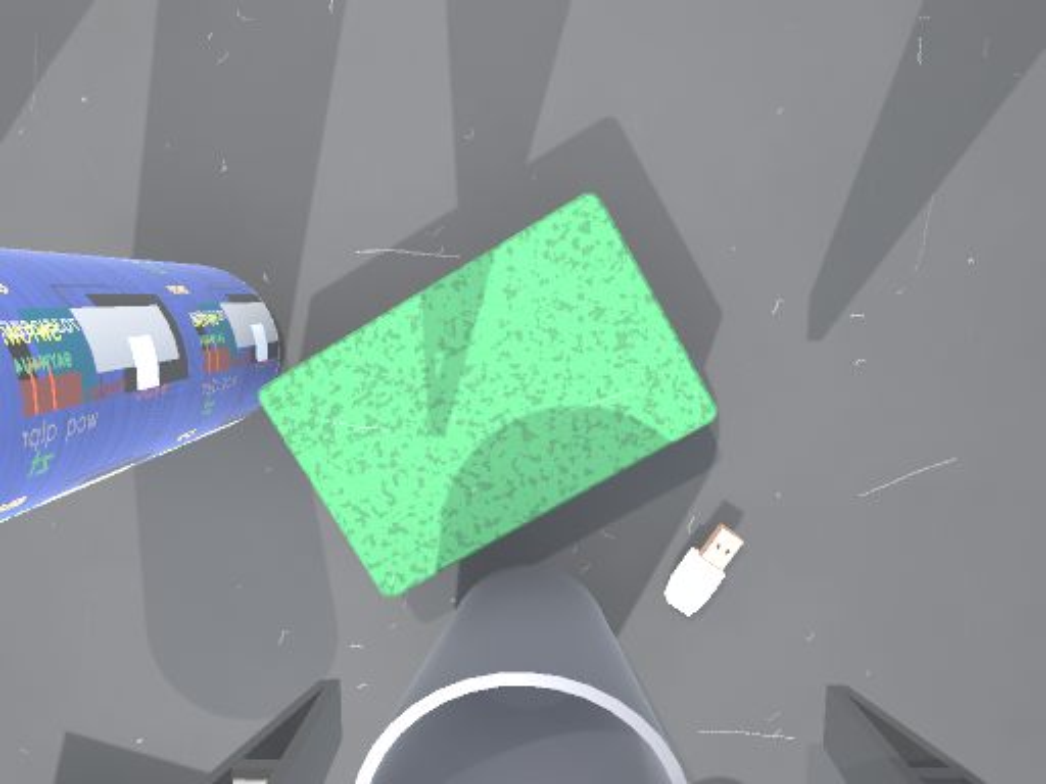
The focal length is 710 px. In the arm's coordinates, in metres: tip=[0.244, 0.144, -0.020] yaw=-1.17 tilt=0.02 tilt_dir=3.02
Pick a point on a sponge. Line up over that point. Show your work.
Sponge: at (489, 397)
Going straight down, the gripper lands at: (578, 681)
Offset right in the image ~ -0.023 m
Offset up in the image ~ 0.056 m
Image right, in the arm's axes = (cos(yaw), sin(yaw)) = (cos(-1.17), sin(-1.17)) = (0.390, -0.921)
Image up, in the arm's axes = (-sin(yaw), cos(yaw)) = (0.921, 0.390)
Move = offset right * image right + offset up * image up = -0.023 * (0.390, -0.921) + 0.056 * (0.921, 0.390) = (0.043, 0.043) m
Goal = tip + move = (0.244, 0.144) + (0.043, 0.043) = (0.287, 0.187) m
Length of the move = sqrt(0.043**2 + 0.043**2) = 0.061 m
Lined up before moving (within 0.02 m)? 0.061 >= 0.02, so no
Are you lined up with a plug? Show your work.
Plug: at (701, 570)
Going straight down, the gripper lands at: (578, 681)
Offset right in the image ~ 0.044 m
Offset up in the image ~ -0.002 m
Image right, in the arm's axes = (cos(yaw), sin(yaw)) = (cos(-1.17), sin(-1.17)) = (0.390, -0.921)
Image up, in the arm's axes = (-sin(yaw), cos(yaw)) = (0.921, 0.390)
Move = offset right * image right + offset up * image up = 0.044 * (0.390, -0.921) + (-0.002) * (0.921, 0.390) = (0.015, -0.041) m
Goal = tip + move = (0.244, 0.144) + (0.015, -0.041) = (0.259, 0.103) m
Length of the move = sqrt(0.015**2 + (-0.041)**2) = 0.044 m
Lined up (within 0.02 m)? 0.044 >= 0.02, so no
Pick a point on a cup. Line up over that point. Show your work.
Cup: at (524, 723)
Going straight down, the gripper lands at: (578, 681)
Offset right in the image ~ -0.013 m
Offset up in the image ~ -0.056 m
Image right, in the arm's axes = (cos(yaw), sin(yaw)) = (cos(-1.17), sin(-1.17)) = (0.390, -0.921)
Image up, in the arm's axes = (-sin(yaw), cos(yaw)) = (0.921, 0.390)
Move = offset right * image right + offset up * image up = -0.013 * (0.390, -0.921) + (-0.056) * (0.921, 0.390) = (-0.057, -0.010) m
Goal = tip + move = (0.244, 0.144) + (-0.057, -0.010) = (0.187, 0.134) m
Length of the move = sqrt((-0.057)**2 + (-0.010)**2) = 0.058 m
Lined up before moving (within 0.02 m)? 0.058 >= 0.02, so no
